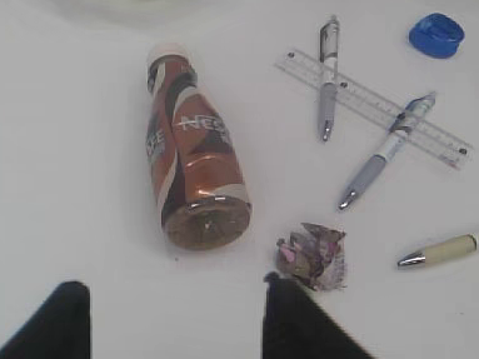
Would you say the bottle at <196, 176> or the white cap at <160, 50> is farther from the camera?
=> The white cap is more distant.
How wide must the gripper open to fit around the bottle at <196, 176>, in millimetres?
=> My estimate is 53 mm.
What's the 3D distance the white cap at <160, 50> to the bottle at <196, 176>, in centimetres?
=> Around 13.6 cm.
